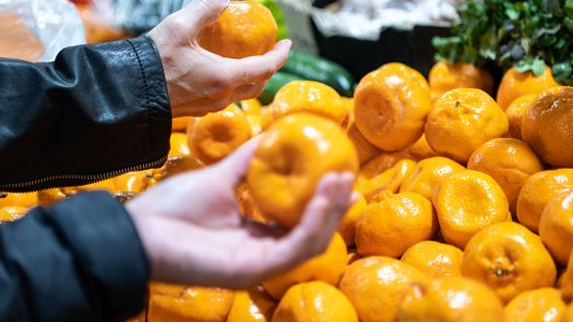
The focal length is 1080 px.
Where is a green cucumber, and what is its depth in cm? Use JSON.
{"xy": [319, 72], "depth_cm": 141.9}
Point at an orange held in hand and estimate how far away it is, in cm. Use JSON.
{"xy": [297, 165], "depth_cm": 61.0}
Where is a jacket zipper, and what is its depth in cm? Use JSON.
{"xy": [55, 178], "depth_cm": 83.8}
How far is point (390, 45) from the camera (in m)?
1.365
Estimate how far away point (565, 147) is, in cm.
81.5
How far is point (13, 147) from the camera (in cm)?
81.3
